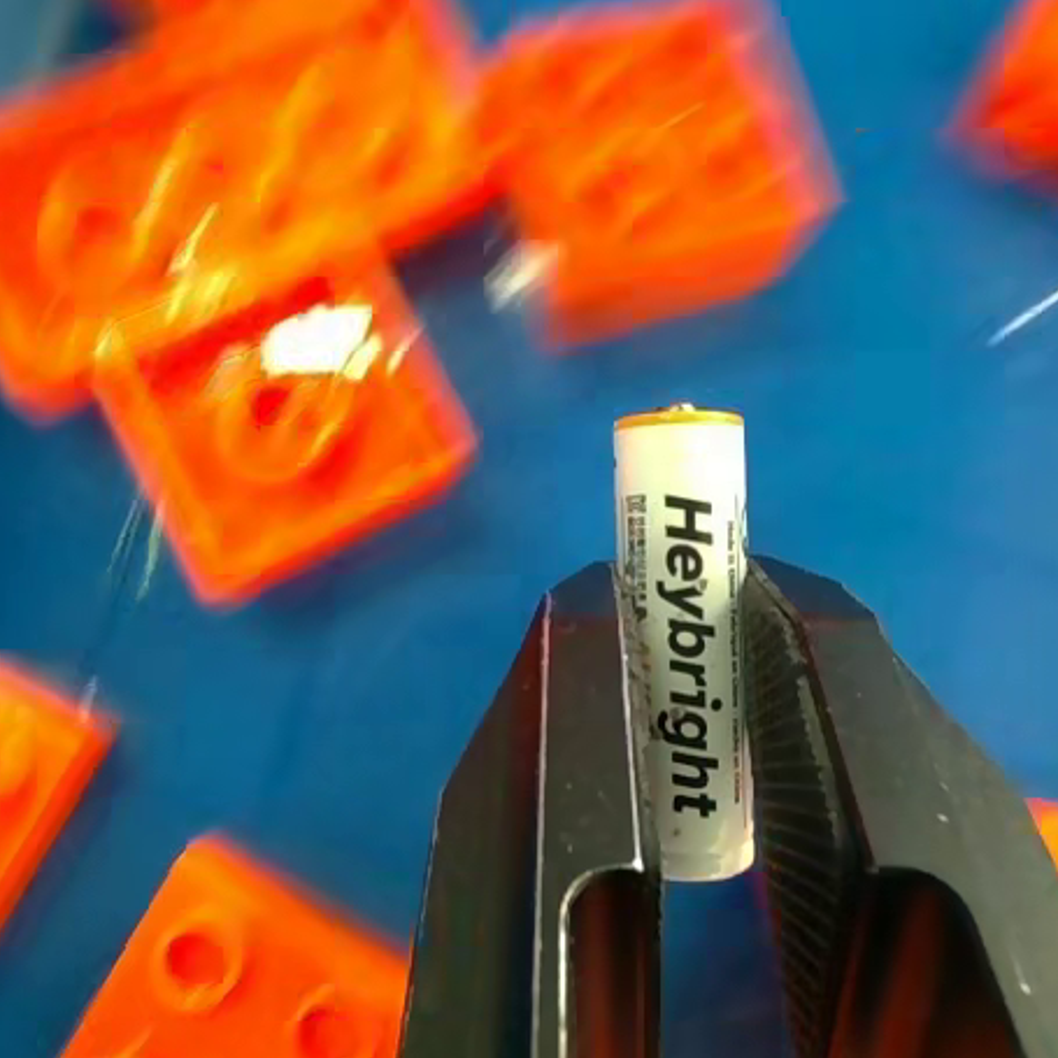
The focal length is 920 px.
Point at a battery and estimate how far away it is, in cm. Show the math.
Pixel: (680, 456)
Edges: (678, 405), (690, 879)
Span in pixels = √((690 − 678)² + (879 − 405)²) = 474 px
Real span ≈ 4.8 cm
Depth = focal length × real span / span in pixels = 920 × 4.8 / 474 = 9.3 cm
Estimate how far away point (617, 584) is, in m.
0.093
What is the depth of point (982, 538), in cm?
13.2
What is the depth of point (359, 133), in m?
0.128
